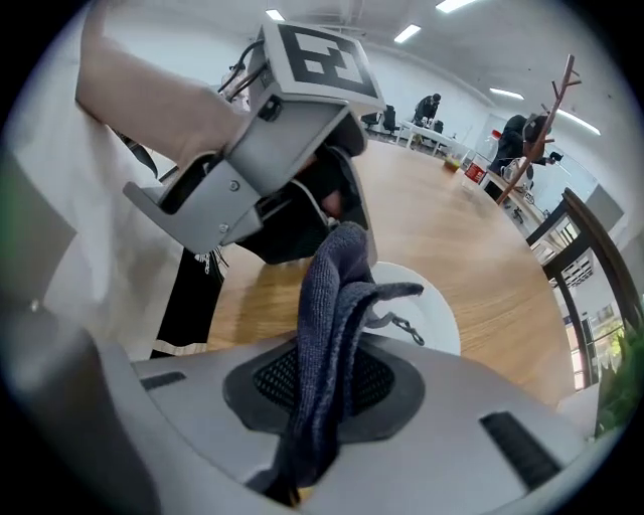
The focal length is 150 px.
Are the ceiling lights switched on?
Yes, they are lit.

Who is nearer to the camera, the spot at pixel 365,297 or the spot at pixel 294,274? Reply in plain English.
From the camera's viewpoint, the closer of the spot at pixel 365,297 and the spot at pixel 294,274 is the spot at pixel 365,297.

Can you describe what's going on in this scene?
A gripper's camera looks over a round wooden table where a dark cloth hangs in front of a white plate. A person's arm reaches in from the left with another gripper-like device that has a black-and-white marker on top. Behind the table is a bright white room with people, desks and ceiling lights.

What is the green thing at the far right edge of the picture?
It looks like the leaves of a plant.

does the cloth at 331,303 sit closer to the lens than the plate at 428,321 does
yes

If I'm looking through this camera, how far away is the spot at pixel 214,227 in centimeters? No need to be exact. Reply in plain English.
In this image, the depth of the spot at pixel 214,227 is roughly 8 centimetres.

